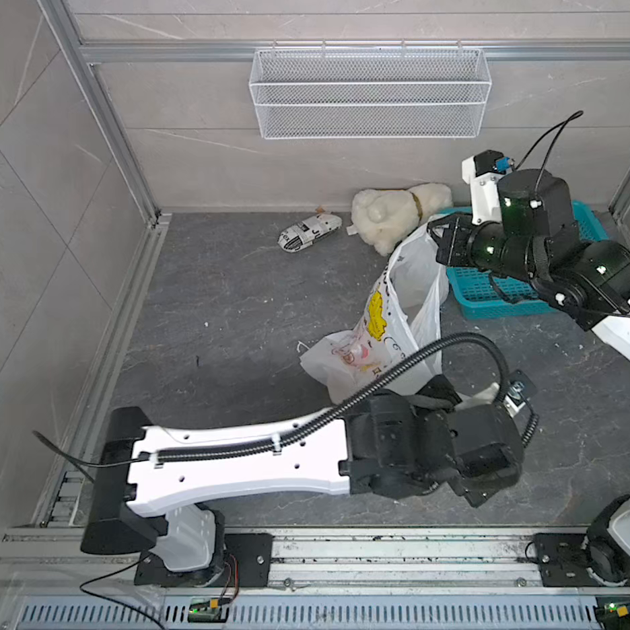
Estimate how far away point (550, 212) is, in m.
0.485
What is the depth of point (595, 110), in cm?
105.4
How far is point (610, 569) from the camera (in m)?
0.654
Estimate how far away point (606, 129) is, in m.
1.100
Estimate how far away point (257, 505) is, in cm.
80.8
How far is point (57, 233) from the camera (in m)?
0.907
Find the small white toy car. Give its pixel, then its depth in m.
(301, 235), 1.137 m
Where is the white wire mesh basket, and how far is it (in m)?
(445, 98), 0.903 m
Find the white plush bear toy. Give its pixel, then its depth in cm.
(382, 218), 106.4 cm
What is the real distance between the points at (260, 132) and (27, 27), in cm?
42.0
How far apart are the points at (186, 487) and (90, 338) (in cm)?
76.6
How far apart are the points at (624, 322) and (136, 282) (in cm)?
103.0
